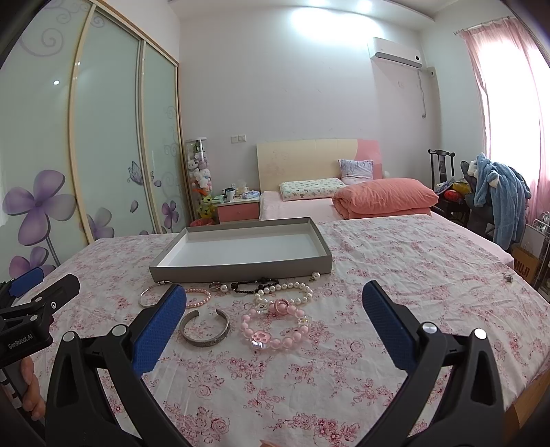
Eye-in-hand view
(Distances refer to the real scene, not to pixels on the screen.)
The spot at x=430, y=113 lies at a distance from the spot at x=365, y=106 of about 116 cm.
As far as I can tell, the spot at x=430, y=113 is 217 cm from the camera.
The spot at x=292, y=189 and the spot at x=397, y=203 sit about 105 cm from each other.
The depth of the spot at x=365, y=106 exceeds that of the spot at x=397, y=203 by 98 cm.
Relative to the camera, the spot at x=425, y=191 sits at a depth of 119 cm.
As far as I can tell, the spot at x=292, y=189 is 202 cm from the camera.
